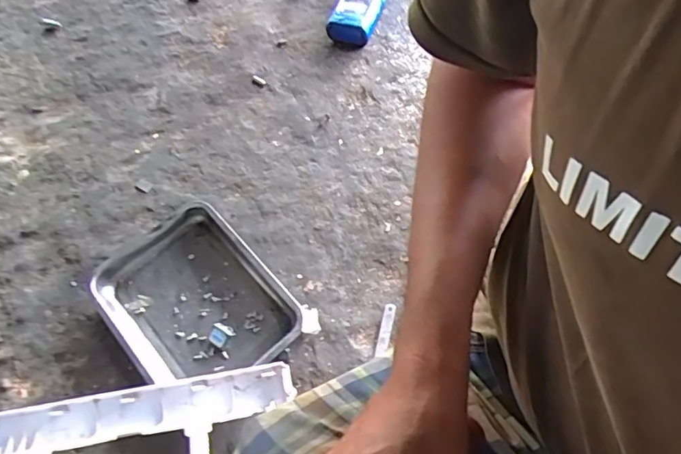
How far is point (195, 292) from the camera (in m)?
0.936
